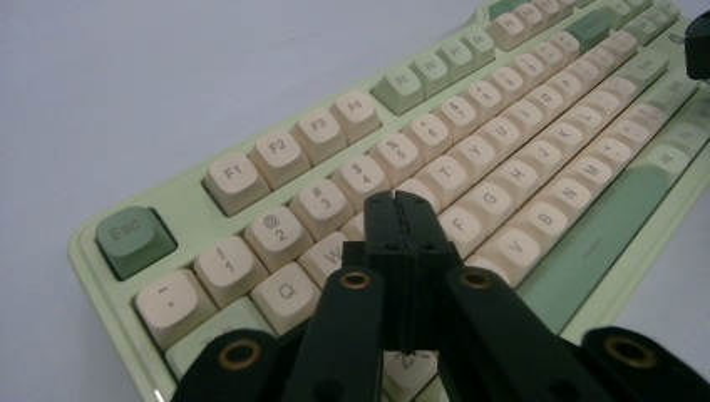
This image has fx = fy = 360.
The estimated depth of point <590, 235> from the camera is 13.5cm.
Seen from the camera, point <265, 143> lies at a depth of 13.6cm.
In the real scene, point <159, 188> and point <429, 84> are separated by 12.3cm, point to point.
